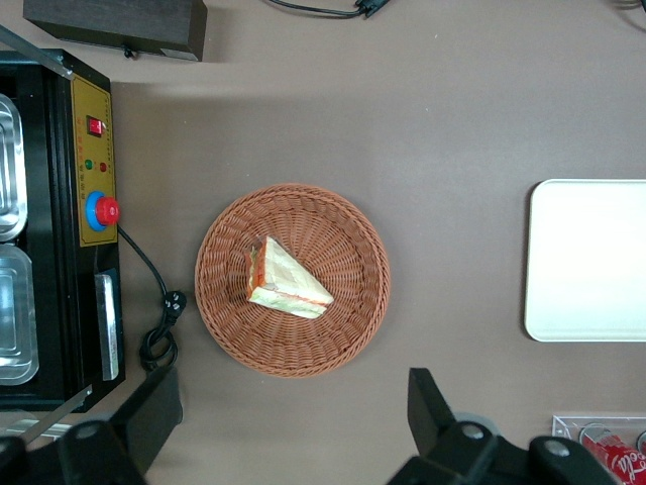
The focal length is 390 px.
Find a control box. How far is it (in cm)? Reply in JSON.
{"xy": [61, 221], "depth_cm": 50.4}
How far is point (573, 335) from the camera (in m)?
0.64
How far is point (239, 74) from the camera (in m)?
0.61
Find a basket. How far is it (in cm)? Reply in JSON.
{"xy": [352, 303], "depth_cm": 62.6}
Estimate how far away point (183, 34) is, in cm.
54.3
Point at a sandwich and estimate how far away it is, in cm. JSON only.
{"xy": [286, 280], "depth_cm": 53.3}
